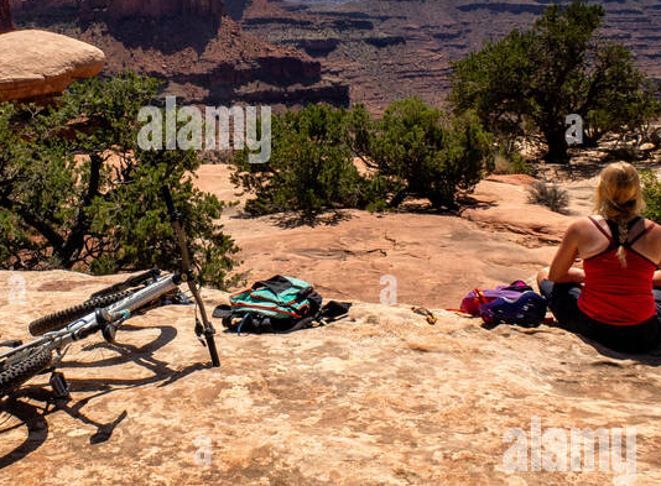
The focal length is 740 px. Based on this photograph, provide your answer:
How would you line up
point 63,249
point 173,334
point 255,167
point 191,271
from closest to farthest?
point 191,271 → point 173,334 → point 63,249 → point 255,167

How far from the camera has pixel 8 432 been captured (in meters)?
4.30

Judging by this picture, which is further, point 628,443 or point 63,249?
point 63,249

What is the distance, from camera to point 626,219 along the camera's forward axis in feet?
19.3

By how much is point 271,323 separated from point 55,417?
6.82 feet

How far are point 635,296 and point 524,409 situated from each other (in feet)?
5.47

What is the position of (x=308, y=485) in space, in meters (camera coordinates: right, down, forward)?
(-0.14, 1.24, 3.92)

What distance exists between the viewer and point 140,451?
163 inches

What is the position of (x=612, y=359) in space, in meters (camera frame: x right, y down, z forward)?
(2.01, 0.84, 5.95)

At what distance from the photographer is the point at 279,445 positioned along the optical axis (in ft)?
14.0

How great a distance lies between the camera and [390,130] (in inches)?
710

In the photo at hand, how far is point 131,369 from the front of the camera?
5.20 metres

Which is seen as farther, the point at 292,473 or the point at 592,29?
the point at 592,29

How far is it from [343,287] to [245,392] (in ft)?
19.3

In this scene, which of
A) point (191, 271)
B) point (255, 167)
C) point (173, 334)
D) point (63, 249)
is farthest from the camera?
point (255, 167)

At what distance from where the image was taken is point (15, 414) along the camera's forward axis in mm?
4479

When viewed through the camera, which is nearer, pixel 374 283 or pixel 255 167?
pixel 374 283

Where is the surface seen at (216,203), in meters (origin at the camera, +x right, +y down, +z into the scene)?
(-1.67, -0.57, 10.37)

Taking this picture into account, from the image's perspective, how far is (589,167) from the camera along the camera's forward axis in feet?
78.5

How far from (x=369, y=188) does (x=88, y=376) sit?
40.5 ft

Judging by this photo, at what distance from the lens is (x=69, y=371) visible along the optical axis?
5139 millimetres

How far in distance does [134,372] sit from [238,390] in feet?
2.68

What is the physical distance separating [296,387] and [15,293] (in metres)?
3.29
